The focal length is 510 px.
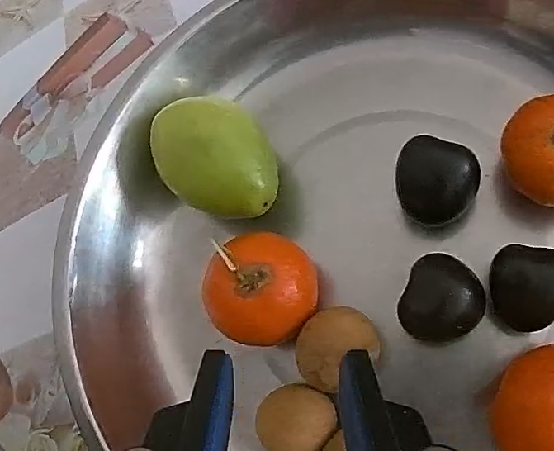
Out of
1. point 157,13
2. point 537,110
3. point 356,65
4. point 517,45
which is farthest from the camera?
point 157,13

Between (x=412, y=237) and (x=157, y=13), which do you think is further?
(x=157, y=13)

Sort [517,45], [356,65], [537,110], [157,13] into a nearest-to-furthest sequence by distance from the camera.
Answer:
[537,110] < [517,45] < [356,65] < [157,13]

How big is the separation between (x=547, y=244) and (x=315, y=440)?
98 mm

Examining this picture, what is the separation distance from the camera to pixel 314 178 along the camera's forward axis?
0.184m

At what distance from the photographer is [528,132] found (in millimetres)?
139

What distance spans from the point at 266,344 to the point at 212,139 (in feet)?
0.221

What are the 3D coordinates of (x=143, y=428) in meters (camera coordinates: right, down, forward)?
(-0.045, 0.068, 0.156)

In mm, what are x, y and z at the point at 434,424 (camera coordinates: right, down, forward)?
(50, 63, 146)

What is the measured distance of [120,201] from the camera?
0.184 meters

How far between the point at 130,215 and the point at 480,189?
12.7 cm

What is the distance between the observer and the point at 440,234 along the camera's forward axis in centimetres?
16.4

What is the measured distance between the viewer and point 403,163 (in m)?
0.156

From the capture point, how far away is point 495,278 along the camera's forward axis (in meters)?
0.139

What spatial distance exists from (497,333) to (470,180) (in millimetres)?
49

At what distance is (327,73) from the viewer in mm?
192

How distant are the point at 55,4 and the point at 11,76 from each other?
5.2cm

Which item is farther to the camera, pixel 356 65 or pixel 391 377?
pixel 356 65

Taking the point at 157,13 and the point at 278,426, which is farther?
the point at 157,13

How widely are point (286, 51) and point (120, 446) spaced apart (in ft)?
0.515

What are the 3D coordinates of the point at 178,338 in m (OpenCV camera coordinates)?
(-0.036, 0.041, 0.179)

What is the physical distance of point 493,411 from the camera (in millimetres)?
127

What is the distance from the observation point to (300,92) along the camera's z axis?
0.193 metres
